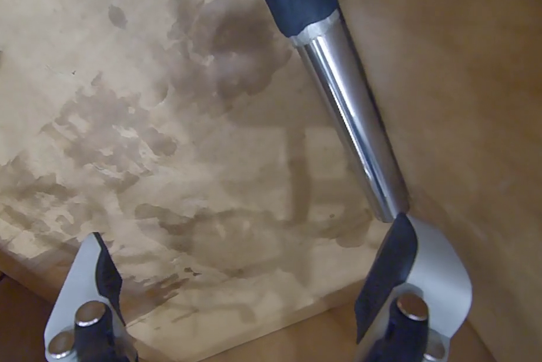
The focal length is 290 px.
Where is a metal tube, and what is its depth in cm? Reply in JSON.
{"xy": [329, 56], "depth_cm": 9.9}
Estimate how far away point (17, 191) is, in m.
0.136
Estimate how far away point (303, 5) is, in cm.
8.9
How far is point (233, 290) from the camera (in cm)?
18.3
